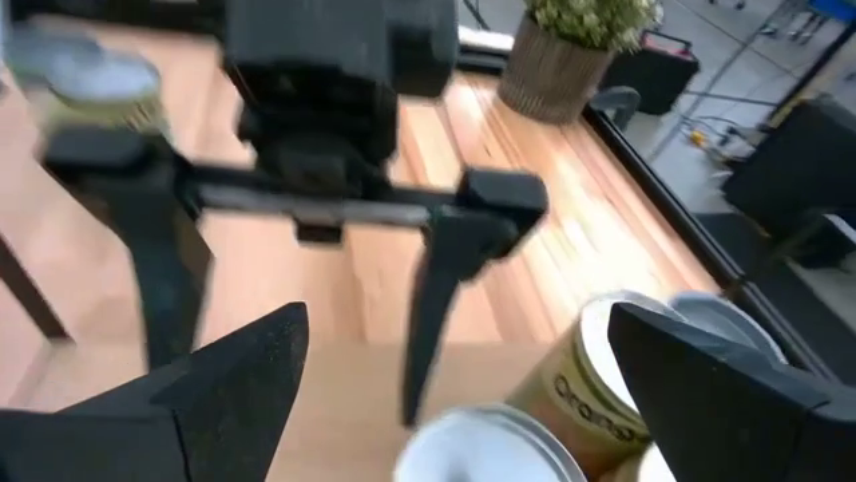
Break down the path from the hand to the can located at (x=571, y=394) into its three gripper-frame parts. Answer: right: 2.1 inches / down: 2.9 inches / forward: 2.3 inches
